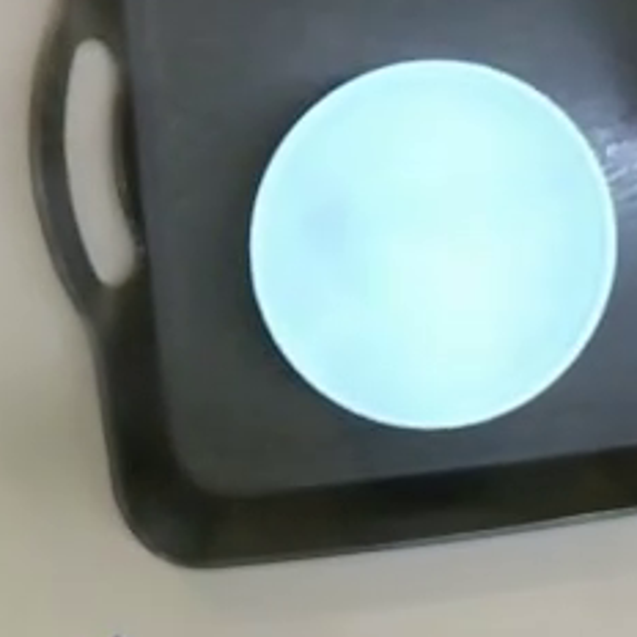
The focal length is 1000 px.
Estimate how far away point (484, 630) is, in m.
0.396
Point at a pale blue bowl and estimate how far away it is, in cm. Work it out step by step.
Location: (432, 242)
Endpoints: (432, 61), (432, 429)
Apparent span = 429 − 61 = 368 px
Physical span ≈ 12.0 cm
Distance from the camera = focal length × physical span / apparent span = 1000 × 12.0 / 368 = 32.6 cm
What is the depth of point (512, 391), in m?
0.325
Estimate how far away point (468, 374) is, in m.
0.323
